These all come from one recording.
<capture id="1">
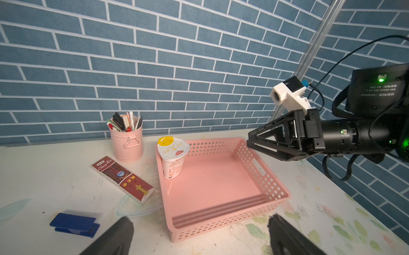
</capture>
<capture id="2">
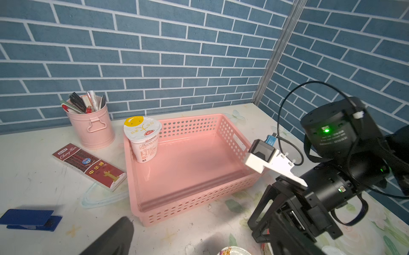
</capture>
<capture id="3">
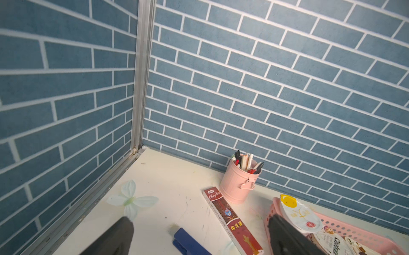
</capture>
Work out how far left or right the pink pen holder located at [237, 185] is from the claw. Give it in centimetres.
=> right by 11.0 cm
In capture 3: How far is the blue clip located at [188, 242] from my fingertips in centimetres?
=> about 24.3 cm
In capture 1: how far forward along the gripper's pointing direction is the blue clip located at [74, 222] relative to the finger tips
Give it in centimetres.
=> about 12.3 cm
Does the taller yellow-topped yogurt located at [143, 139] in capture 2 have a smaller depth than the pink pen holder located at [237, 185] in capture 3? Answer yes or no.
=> yes
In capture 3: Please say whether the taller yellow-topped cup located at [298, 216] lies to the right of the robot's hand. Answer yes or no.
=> yes
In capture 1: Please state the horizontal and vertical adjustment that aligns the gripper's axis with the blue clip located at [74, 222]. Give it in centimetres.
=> left by 25.7 cm; down by 19.0 cm
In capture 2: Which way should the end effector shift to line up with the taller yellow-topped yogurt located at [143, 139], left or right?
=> left
